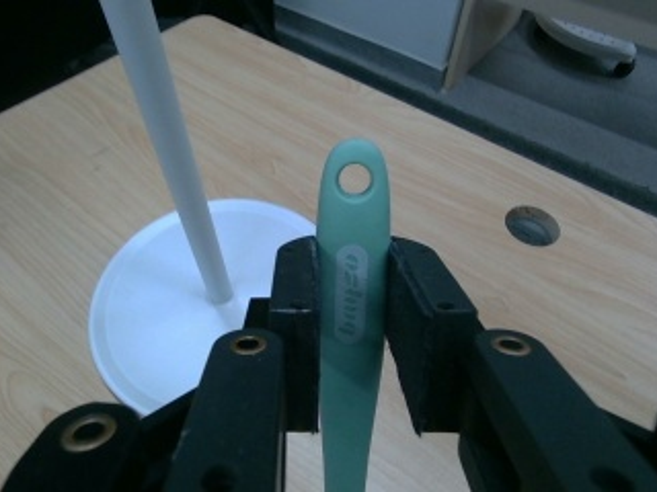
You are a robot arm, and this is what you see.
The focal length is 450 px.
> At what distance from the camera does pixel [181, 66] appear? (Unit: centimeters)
approximately 57.4 centimeters
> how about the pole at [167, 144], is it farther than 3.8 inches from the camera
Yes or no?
yes
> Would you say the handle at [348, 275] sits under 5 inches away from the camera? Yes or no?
yes
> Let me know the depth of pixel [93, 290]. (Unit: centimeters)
approximately 36.8 centimeters
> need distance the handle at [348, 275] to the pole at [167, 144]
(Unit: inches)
approximately 6.2 inches
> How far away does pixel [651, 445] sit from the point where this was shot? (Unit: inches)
approximately 2.4 inches
